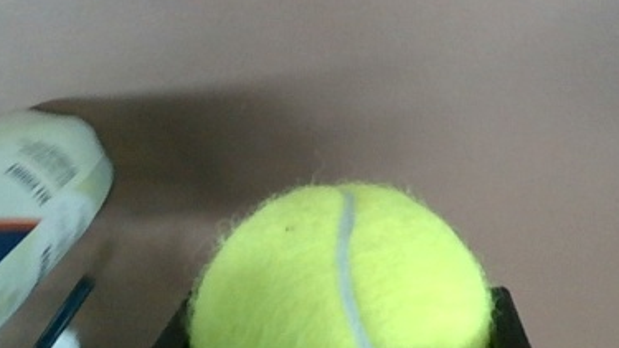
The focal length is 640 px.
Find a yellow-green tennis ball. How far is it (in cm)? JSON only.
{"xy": [340, 319], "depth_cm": 11.3}
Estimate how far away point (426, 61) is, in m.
0.337
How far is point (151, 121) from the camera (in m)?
0.348
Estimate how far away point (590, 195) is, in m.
0.361
